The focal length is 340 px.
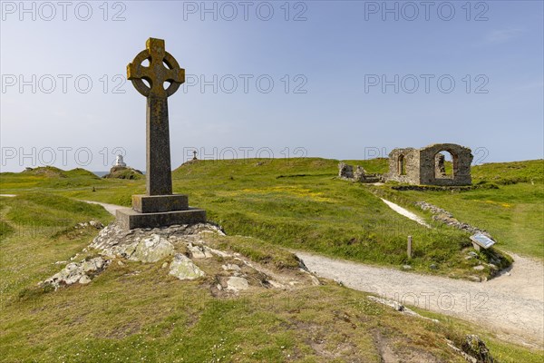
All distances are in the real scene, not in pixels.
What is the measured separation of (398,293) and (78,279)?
41.2ft

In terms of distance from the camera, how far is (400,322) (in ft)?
24.1

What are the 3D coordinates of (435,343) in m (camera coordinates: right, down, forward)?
(3.18, 3.15, 6.62)

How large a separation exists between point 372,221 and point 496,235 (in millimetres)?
8993

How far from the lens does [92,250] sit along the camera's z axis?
1428cm

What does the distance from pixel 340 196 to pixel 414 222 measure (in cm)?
1245

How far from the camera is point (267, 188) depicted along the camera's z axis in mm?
48812

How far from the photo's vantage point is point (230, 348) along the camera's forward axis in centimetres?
660

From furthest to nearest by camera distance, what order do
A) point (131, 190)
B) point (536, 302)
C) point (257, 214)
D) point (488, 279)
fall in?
point (131, 190), point (257, 214), point (488, 279), point (536, 302)

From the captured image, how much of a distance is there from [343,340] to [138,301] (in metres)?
5.22

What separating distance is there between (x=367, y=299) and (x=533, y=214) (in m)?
32.4

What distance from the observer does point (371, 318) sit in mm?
7512

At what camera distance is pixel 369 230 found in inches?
891

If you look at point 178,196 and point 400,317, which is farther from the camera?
point 178,196

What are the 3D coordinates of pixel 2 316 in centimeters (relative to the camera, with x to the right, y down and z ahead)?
(-726, 362, 917)

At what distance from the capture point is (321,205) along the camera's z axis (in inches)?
1271

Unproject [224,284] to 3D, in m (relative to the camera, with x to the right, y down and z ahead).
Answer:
(-1.35, 2.93, 9.69)

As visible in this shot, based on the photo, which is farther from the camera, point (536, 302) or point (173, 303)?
point (536, 302)

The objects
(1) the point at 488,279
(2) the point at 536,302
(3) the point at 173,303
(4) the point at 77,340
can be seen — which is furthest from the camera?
(1) the point at 488,279

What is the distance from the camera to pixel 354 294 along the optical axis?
9.09 m

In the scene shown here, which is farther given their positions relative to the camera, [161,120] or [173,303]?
[161,120]

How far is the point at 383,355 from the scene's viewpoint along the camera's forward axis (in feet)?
20.3

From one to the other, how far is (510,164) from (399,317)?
3313 inches
